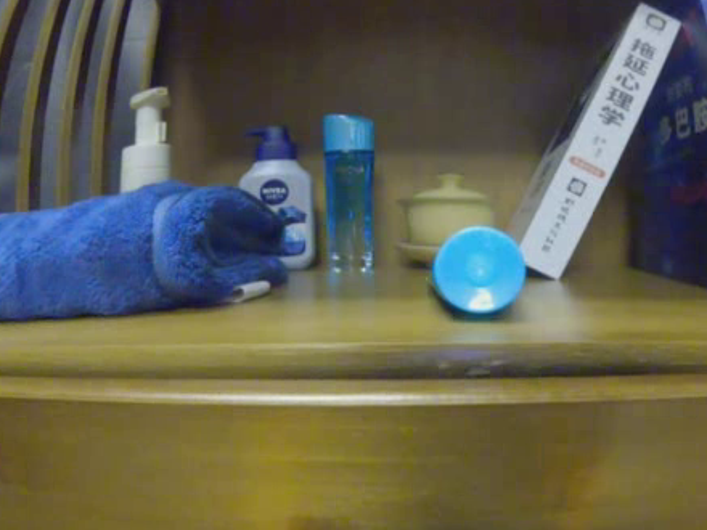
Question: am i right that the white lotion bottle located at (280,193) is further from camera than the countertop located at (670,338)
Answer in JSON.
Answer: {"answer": true}

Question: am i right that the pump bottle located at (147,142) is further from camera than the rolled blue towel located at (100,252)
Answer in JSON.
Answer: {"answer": true}

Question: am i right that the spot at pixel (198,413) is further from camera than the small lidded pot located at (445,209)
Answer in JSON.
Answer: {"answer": false}

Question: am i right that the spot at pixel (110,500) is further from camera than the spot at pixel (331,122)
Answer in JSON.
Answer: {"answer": false}

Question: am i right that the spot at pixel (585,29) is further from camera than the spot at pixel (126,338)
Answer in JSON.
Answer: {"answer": true}

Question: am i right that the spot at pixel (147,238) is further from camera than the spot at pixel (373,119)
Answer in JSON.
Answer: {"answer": false}

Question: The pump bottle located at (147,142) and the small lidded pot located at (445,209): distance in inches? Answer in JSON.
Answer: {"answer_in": 9.9}

